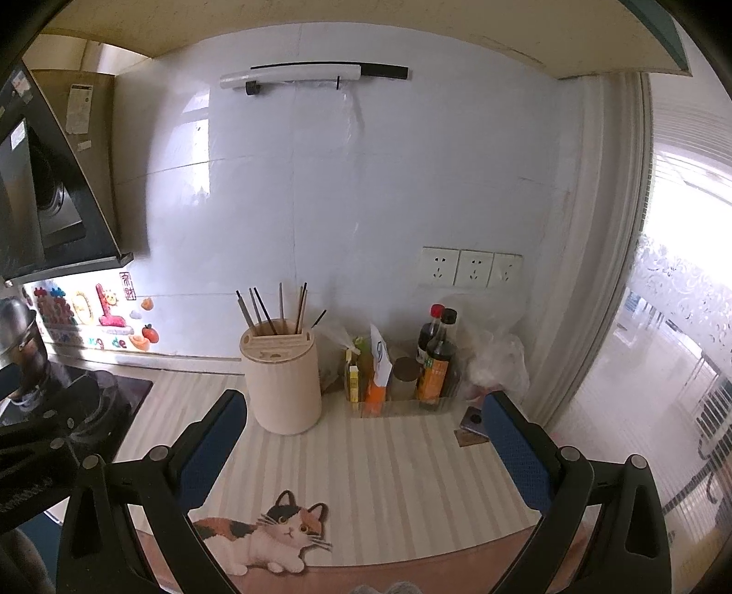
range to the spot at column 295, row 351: 497 mm
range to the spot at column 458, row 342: 623 mm
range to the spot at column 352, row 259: 616 mm
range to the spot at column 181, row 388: 613 mm
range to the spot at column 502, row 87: 446 mm
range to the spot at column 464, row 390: 601 mm
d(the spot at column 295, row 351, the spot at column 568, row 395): 714 mm
